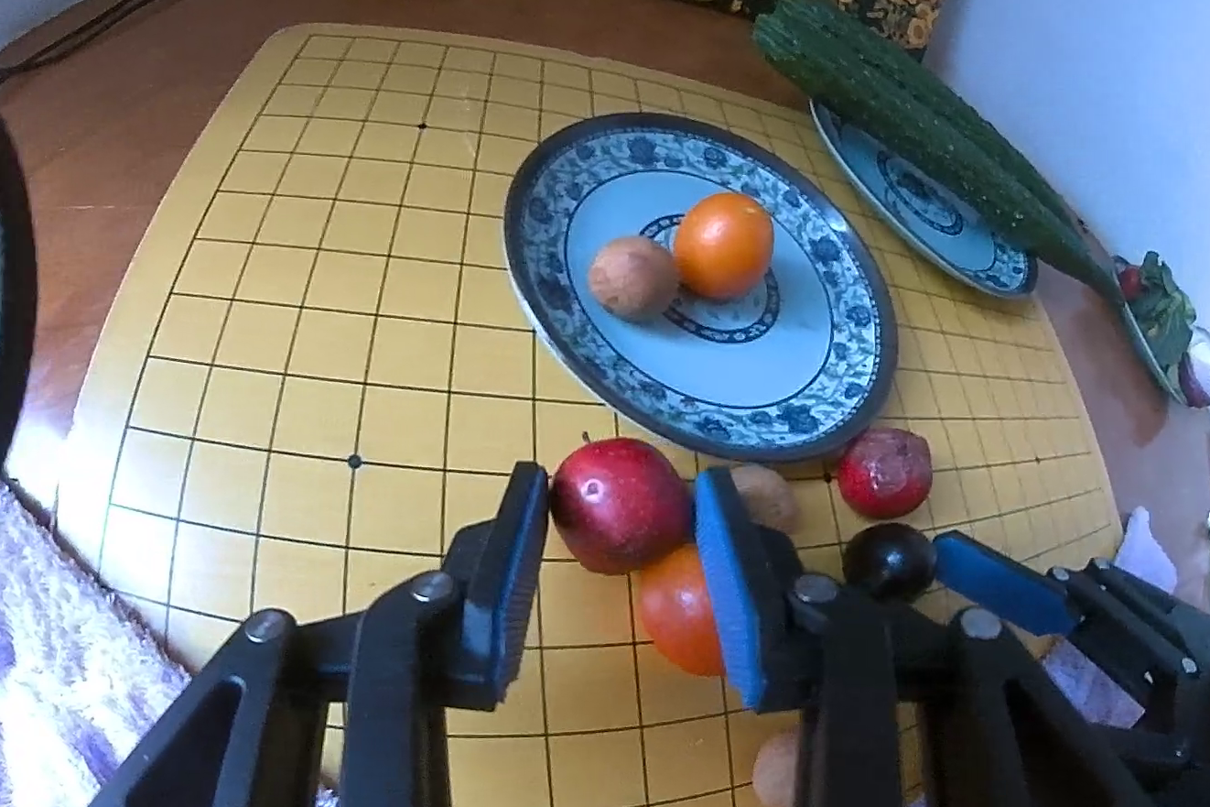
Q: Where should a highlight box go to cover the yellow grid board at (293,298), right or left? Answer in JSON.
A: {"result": "left"}
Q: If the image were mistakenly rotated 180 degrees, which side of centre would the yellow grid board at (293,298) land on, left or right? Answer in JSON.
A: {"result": "right"}
